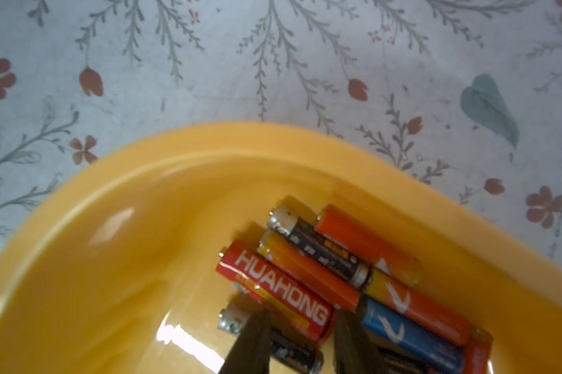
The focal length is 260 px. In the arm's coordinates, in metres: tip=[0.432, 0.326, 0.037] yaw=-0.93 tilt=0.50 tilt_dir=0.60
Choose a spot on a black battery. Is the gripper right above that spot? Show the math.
Black battery: at (292, 353)
Where the gripper would land: (303, 327)
Offset right in the image: about -0.004 m
Offset up in the image: about -0.010 m
Image right, in the arm's axes = (cos(yaw), sin(yaw)) = (cos(-0.93), sin(-0.93)) = (0.598, -0.802)
Image up, in the arm's axes = (-sin(yaw), cos(yaw)) = (0.802, 0.598)
Move = offset right * image right + offset up * image up = -0.004 * (0.598, -0.802) + (-0.010) * (0.802, 0.598) = (-0.010, -0.003) m
Target = tip + move = (0.432, 0.326) + (-0.010, -0.003) = (0.422, 0.323) m
Length of the move = sqrt((-0.010)^2 + (-0.003)^2) = 0.010 m
Lined up (within 0.02 m)? 0.010 < 0.02, so yes
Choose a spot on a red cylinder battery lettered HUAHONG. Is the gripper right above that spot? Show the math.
Red cylinder battery lettered HUAHONG: at (278, 292)
Where the gripper would land: (303, 327)
Offset right in the image: about -0.009 m
Offset up in the image: about 0.012 m
Image right, in the arm's axes = (cos(yaw), sin(yaw)) = (cos(-0.93), sin(-0.93)) = (0.598, -0.802)
Image up, in the arm's axes = (-sin(yaw), cos(yaw)) = (0.802, 0.598)
Move = offset right * image right + offset up * image up = -0.009 * (0.598, -0.802) + 0.012 * (0.802, 0.598) = (0.004, 0.014) m
Target = tip + move = (0.432, 0.326) + (0.004, 0.014) = (0.436, 0.340) m
Length of the move = sqrt(0.004^2 + 0.014^2) = 0.015 m
Lined up (within 0.02 m)? 0.015 < 0.02, so yes
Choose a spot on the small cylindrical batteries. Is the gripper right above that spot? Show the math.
Small cylindrical batteries: at (338, 289)
Where the gripper would land: (303, 327)
Offset right in the image: about 0.013 m
Offset up in the image: about 0.013 m
Image right, in the arm's axes = (cos(yaw), sin(yaw)) = (cos(-0.93), sin(-0.93)) = (0.598, -0.802)
Image up, in the arm's axes = (-sin(yaw), cos(yaw)) = (0.802, 0.598)
Move = offset right * image right + offset up * image up = 0.013 * (0.598, -0.802) + 0.013 * (0.802, 0.598) = (0.018, -0.003) m
Target = tip + move = (0.432, 0.326) + (0.018, -0.003) = (0.450, 0.323) m
Length of the move = sqrt(0.018^2 + (-0.003)^2) = 0.018 m
Lined up (within 0.02 m)? 0.018 < 0.02, so yes
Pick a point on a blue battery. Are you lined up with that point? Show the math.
Blue battery: at (410, 335)
Where the gripper would land: (303, 327)
Offset right in the image: about 0.040 m
Offset up in the image: about -0.003 m
Image right, in the arm's axes = (cos(yaw), sin(yaw)) = (cos(-0.93), sin(-0.93)) = (0.598, -0.802)
Image up, in the arm's axes = (-sin(yaw), cos(yaw)) = (0.802, 0.598)
Move = offset right * image right + offset up * image up = 0.040 * (0.598, -0.802) + (-0.003) * (0.802, 0.598) = (0.022, -0.034) m
Target = tip + move = (0.432, 0.326) + (0.022, -0.034) = (0.454, 0.292) m
Length of the move = sqrt(0.022^2 + (-0.034)^2) = 0.040 m
Lined up (within 0.02 m)? 0.040 >= 0.02, so no
